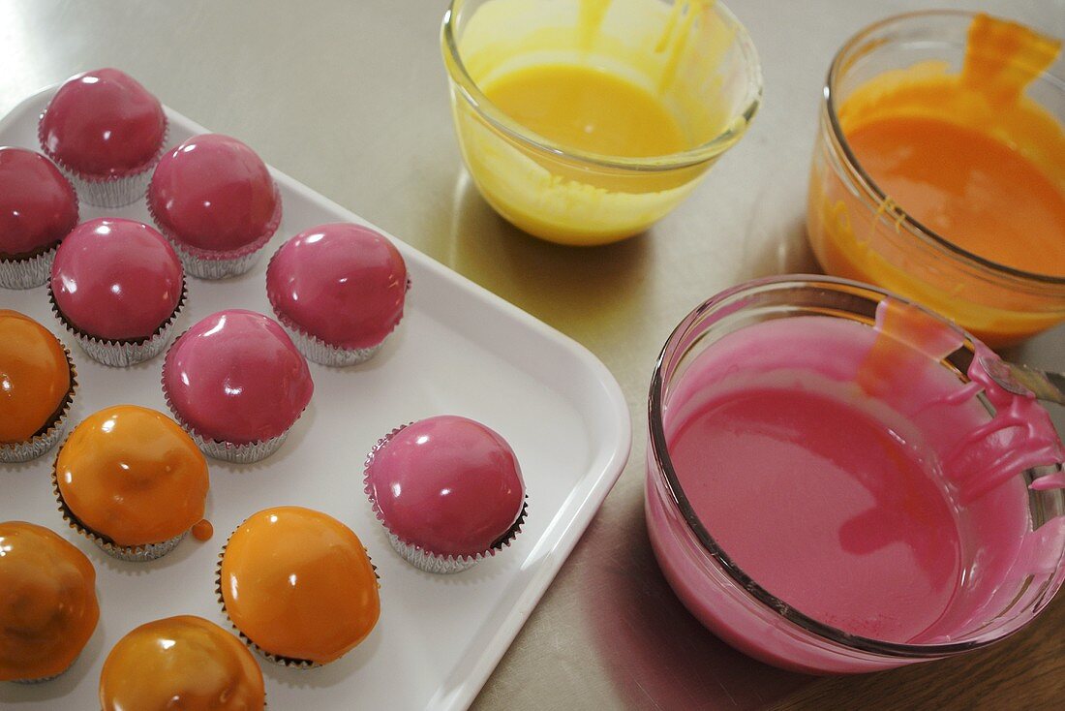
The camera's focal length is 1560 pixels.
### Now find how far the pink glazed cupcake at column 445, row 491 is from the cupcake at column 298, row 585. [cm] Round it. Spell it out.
seven centimetres

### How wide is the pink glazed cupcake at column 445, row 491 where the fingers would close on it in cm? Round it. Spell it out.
seven centimetres

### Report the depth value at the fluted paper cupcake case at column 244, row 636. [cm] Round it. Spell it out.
sixty-three centimetres

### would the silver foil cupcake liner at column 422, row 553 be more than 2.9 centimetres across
yes

